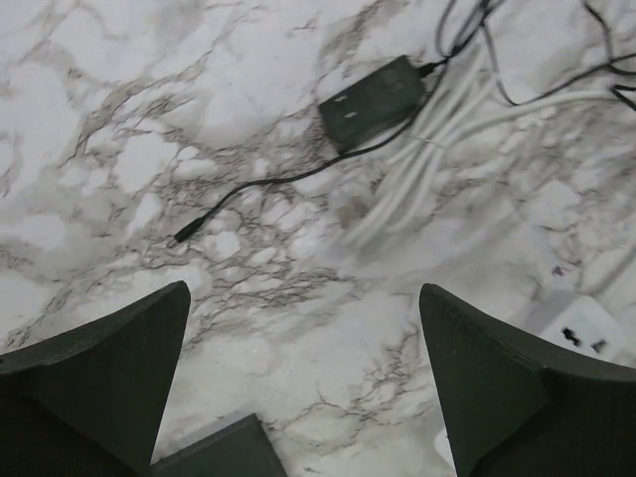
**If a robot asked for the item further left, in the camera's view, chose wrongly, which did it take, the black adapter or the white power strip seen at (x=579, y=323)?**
The white power strip.

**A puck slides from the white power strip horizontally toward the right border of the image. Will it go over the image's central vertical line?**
No.

